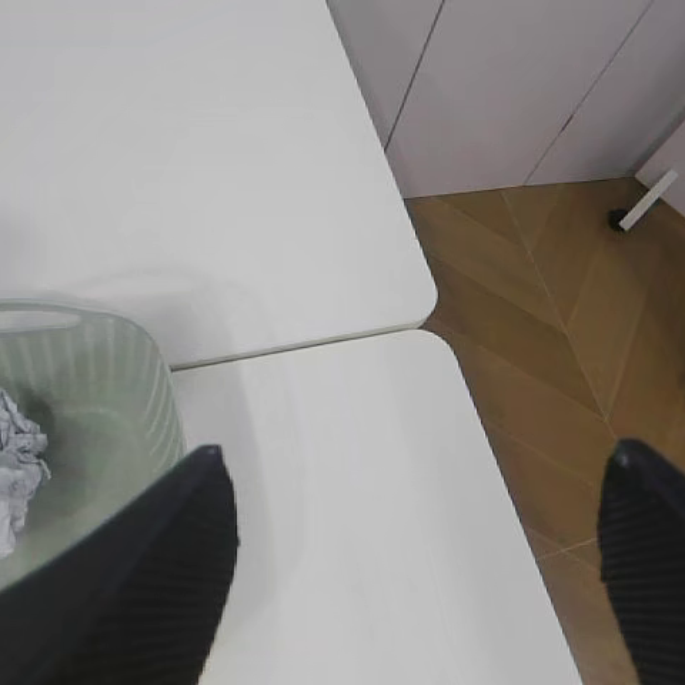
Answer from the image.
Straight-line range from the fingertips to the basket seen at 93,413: 36.5 centimeters.
